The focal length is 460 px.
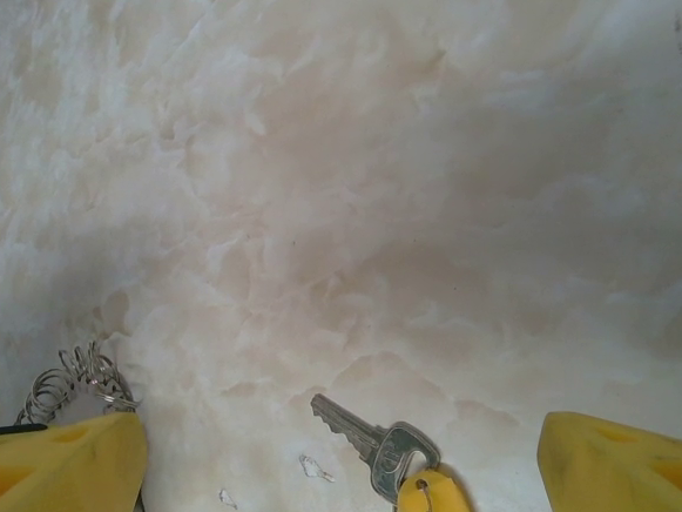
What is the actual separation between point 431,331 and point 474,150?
61 millimetres

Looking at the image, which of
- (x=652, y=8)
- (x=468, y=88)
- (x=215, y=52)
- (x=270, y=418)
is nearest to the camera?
(x=652, y=8)

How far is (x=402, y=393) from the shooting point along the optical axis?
0.510ft

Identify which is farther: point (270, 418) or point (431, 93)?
point (270, 418)

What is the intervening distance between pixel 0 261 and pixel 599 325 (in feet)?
1.409

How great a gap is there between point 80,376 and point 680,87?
318mm

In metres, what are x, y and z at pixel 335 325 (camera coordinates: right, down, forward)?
(-0.002, 0.026, 0.175)

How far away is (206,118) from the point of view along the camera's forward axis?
0.770ft

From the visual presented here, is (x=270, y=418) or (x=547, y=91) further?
(x=270, y=418)

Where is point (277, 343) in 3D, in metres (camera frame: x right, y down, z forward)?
(-0.026, 0.036, 0.190)

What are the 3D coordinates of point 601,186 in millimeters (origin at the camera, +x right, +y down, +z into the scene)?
(72, -19, 128)

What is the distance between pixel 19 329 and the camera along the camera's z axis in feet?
1.111

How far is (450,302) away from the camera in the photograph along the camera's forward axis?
0.491 ft

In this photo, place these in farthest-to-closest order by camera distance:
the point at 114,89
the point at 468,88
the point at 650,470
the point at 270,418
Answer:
the point at 114,89 → the point at 270,418 → the point at 468,88 → the point at 650,470

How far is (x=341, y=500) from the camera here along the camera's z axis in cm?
16.5

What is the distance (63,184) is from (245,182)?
186mm

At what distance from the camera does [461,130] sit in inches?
6.05

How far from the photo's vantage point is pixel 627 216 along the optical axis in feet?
0.405

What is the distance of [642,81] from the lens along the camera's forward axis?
125mm

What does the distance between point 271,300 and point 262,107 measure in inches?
3.48

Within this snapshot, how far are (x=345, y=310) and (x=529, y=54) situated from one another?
10.5 centimetres

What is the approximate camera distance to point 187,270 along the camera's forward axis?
0.230m

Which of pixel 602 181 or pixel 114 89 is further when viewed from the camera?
pixel 114 89
